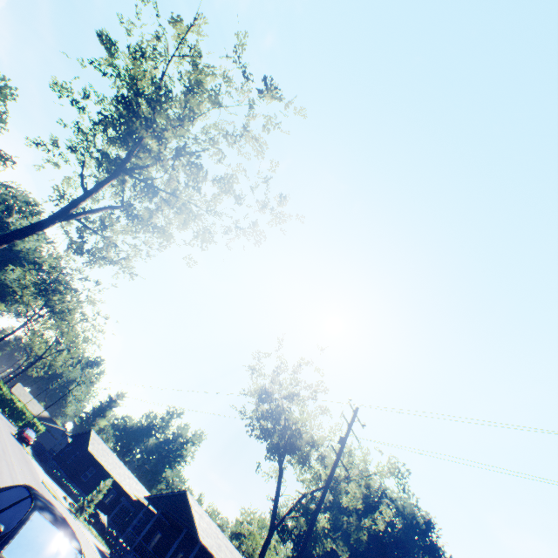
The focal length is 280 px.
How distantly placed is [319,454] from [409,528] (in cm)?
2696

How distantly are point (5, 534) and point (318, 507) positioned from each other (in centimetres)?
1154

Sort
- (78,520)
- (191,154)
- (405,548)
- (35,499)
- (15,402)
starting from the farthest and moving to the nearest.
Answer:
(15,402), (405,548), (78,520), (191,154), (35,499)

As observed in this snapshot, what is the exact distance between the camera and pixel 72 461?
4034cm

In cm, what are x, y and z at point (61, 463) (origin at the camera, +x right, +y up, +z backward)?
(-3250, -2755, -4169)

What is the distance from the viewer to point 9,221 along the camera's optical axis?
79.5 meters

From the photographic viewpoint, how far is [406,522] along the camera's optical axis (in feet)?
129

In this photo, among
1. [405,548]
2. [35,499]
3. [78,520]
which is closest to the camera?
[35,499]

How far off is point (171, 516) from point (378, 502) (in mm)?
31504

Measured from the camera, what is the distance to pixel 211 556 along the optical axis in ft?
79.9

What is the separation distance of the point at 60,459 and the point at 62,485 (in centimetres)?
887

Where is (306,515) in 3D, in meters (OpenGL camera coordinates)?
(1.97, -17.01, -20.05)

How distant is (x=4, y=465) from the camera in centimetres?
1750

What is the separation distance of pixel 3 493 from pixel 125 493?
50588 mm

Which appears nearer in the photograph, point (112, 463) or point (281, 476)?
point (281, 476)

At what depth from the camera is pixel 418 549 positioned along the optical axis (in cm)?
3903

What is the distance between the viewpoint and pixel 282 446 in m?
25.3

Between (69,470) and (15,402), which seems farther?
(15,402)

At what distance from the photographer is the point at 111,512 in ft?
135

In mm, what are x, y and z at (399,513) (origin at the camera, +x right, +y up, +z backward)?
(17164, -33398, -39656)

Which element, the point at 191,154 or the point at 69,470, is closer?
the point at 191,154

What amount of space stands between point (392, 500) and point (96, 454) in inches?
1734

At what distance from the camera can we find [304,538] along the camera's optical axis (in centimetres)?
1127
